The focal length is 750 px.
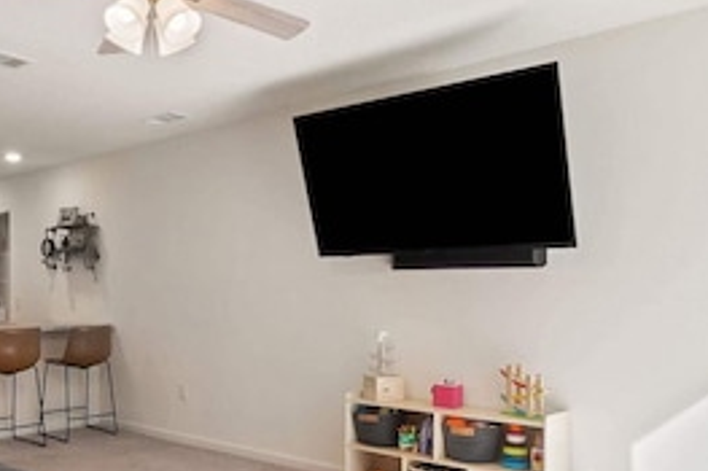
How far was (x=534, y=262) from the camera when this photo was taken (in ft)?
12.9

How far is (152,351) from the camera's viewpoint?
5744mm

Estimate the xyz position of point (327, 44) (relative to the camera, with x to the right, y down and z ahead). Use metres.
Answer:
(-0.17, -0.92, 3.78)

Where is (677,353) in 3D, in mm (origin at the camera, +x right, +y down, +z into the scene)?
(1369, 540, 3607)

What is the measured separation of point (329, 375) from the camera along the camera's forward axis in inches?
187

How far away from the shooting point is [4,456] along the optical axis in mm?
4785

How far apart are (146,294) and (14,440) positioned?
153cm

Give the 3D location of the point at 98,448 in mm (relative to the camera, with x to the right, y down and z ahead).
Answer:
(-1881, 1560, 5138)

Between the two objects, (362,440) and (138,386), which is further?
(138,386)

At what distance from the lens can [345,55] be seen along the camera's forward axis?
397 cm

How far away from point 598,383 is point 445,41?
70.7 inches

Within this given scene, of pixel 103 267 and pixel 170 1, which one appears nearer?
pixel 170 1

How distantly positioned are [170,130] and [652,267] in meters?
3.31

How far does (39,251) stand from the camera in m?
6.69

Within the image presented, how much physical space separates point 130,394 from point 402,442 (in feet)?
9.07

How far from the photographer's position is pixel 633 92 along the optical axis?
377 centimetres

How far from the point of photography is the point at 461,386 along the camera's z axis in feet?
13.8

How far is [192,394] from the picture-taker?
5.45m

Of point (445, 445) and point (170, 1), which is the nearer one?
point (170, 1)

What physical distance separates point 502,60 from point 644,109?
76 cm

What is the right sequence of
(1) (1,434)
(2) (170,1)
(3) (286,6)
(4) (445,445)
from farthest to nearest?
(1) (1,434), (4) (445,445), (3) (286,6), (2) (170,1)

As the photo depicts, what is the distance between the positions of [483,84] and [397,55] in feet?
1.80

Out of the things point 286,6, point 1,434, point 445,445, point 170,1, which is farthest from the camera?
point 1,434
